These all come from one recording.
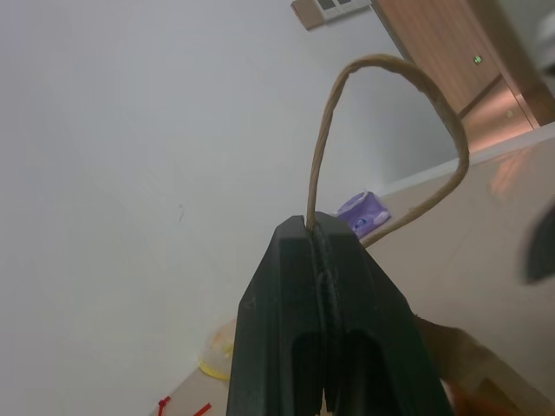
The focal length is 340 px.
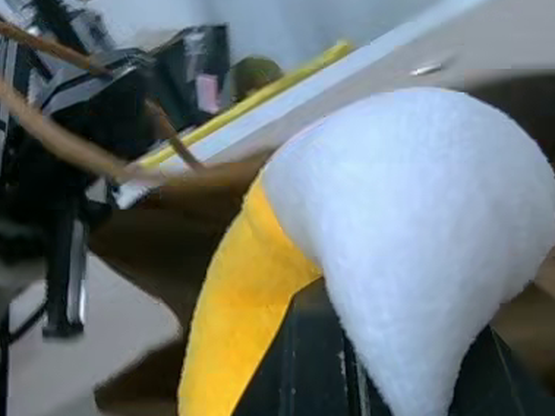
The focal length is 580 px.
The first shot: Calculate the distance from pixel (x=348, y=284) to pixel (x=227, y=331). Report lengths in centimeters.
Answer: approx. 55.5 cm
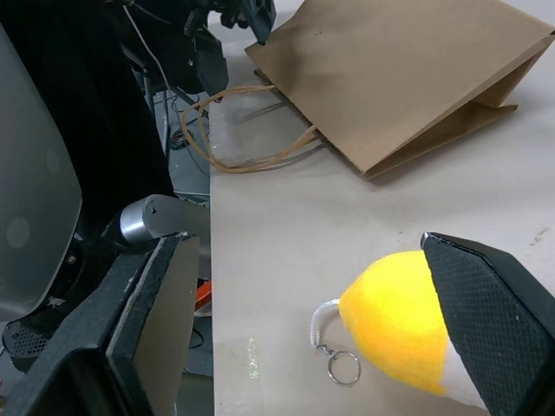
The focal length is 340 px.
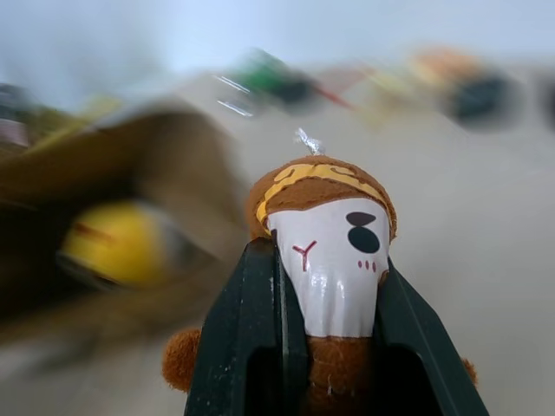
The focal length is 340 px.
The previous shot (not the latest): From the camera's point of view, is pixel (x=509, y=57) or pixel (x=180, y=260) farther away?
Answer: pixel (x=509, y=57)
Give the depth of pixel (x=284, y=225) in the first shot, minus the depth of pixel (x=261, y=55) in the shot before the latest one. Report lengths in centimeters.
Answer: -24.0 cm
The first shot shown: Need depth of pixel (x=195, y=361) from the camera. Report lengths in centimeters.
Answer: approx. 61.7 cm
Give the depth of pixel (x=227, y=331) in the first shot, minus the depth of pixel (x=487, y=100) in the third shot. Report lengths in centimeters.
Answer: 32.6 cm
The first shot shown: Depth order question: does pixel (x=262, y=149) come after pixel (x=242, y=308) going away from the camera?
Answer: yes
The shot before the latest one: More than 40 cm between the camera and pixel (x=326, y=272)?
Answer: no
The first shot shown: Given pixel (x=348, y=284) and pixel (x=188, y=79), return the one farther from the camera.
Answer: pixel (x=188, y=79)
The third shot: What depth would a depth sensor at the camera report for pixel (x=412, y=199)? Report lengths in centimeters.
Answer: approx. 22.2 cm
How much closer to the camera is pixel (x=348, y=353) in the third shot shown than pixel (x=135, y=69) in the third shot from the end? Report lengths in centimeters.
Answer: 5.1 cm
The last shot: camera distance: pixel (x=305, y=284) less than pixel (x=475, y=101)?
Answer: yes
